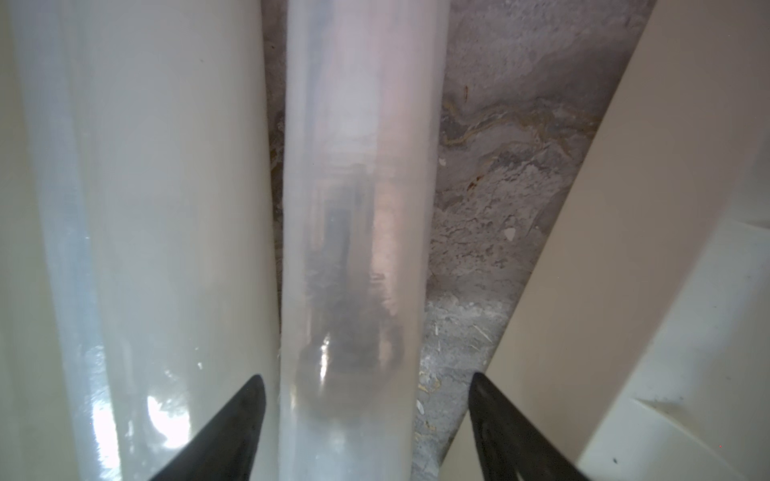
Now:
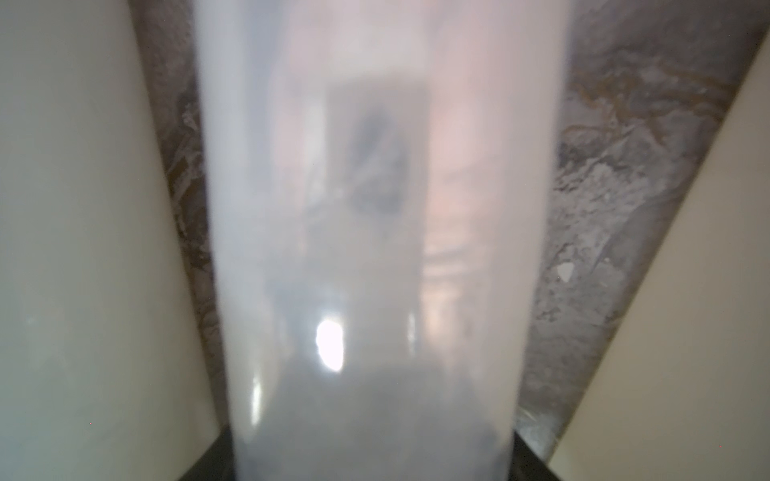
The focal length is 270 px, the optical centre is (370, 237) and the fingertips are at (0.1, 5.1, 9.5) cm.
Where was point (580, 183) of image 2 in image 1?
[518, 176]
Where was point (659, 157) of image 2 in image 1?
[567, 162]
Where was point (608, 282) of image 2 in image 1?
[538, 242]
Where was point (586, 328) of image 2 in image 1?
[524, 274]
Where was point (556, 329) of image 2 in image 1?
[504, 274]
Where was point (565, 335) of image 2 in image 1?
[510, 278]
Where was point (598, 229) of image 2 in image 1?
[530, 206]
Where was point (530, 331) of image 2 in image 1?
[487, 274]
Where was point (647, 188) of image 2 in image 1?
[560, 182]
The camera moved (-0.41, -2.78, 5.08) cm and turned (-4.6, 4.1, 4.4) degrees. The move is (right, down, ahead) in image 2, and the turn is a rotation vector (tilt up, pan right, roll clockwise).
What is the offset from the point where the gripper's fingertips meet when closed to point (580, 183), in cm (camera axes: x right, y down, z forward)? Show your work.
In image 1: (518, 176)
Lens distortion: small
With the camera's turn undone = (518, 176) rotated by (4.6, -4.1, -4.4) degrees = (491, 145)
Shift in x = 491 - 580 = -89 px
Pixels from centre = 491 - 370 = 121 px
Depth = (focal length * move right - pixels from centre * move ahead) / shift = (270 * (-0.41) - 121 * 5.08) / (-89) = (-110.7 - 614.68) / (-89) = -725.38 / (-89) = 8.2 cm
Right of the camera = (x - centre x) * depth / focal length = (580 - 370) * 8.2 / 270 = 6.4 cm
Down from the camera = (y - centre y) * depth / focal length = (183 - 237) * 8.2 / 270 = -1.6 cm
Offset = (right, down, depth) - fingertips = (6.4, -1.6, 8.2) - (0.1, 5.1, 9.5) = (6.3, -6.7, -1.3) cm
Between the fingers? no
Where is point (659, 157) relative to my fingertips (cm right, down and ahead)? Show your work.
In image 1: (567, 162)
Lens distortion: small
With the camera's turn undone = (567, 162) rotated by (4.6, -4.1, -4.4) degrees = (537, 128)
Shift in x = 537 - 659 = -122 px
Pixels from centre = 537 - 370 = 167 px
Depth = (focal length * move right - pixels from centre * move ahead) / shift = (270 * (-0.41) - 167 * 5.08) / (-122) = (-110.7 - 848.36) / (-122) = -959.06 / (-122) = 7.9 cm
Right of the camera ~ 8.5 cm
Down from the camera ~ -2.2 cm
Offset = (right, down, depth) - fingertips = (8.5, -2.2, 7.9) - (0.1, 5.1, 9.5) = (8.4, -7.3, -1.6) cm
Between the fingers? no
